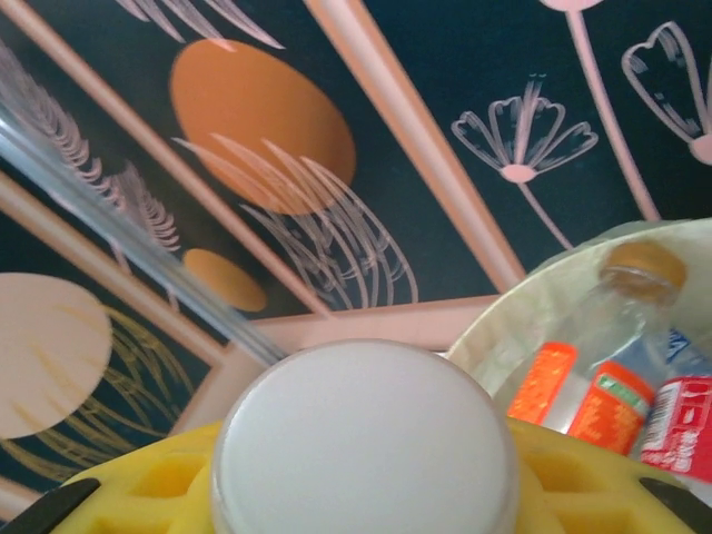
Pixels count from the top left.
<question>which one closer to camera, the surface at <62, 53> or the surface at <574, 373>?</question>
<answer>The surface at <574, 373></answer>
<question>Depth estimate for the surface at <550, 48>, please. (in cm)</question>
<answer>31.6 cm</answer>
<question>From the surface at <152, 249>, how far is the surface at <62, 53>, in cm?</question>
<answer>36.8 cm</answer>
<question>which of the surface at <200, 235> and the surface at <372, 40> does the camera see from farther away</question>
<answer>The surface at <200, 235></answer>
